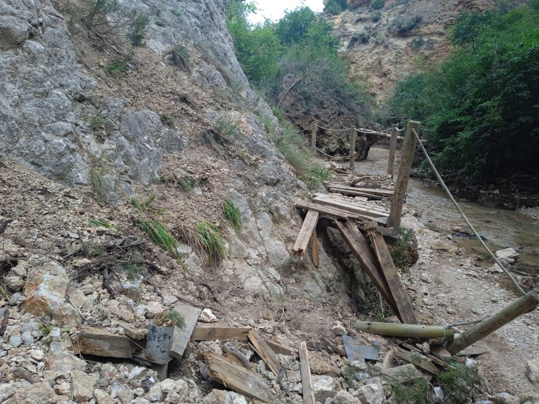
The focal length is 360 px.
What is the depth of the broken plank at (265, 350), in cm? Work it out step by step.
Endpoints: (248, 331), (279, 371)
Physical span ≈ 41.2 cm
Span in the image = √((279 − 248)² + (371 − 331)²) = 51 px
Distance from the camera = focal length × physical span / span in the image = 360 × 41.2 / 51 = 290.8 cm
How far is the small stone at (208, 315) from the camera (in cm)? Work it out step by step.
Endpoints: (198, 319), (217, 319)
Physical span ≈ 16.3 cm
Span in the image = 217 − 198 = 19 px
Distance from the camera = focal length × physical span / span in the image = 360 × 16.3 / 19 = 308.8 cm
